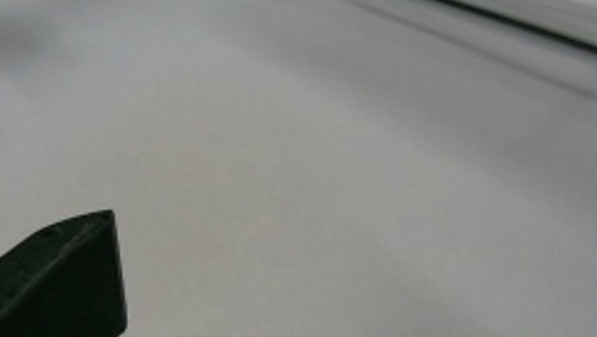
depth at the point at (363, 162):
230 mm.
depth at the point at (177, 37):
345 mm.
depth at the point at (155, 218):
236 mm.
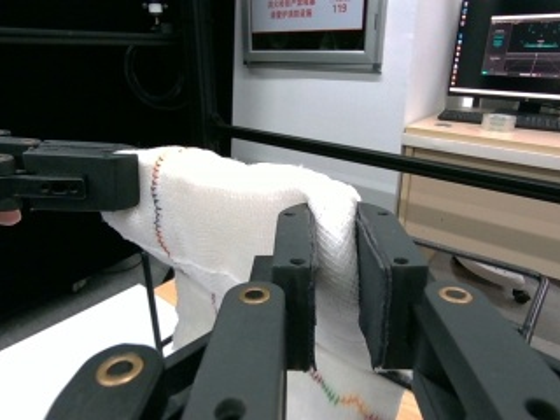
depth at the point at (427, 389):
72 mm.
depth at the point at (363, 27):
1261 mm.
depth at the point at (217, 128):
1489 mm.
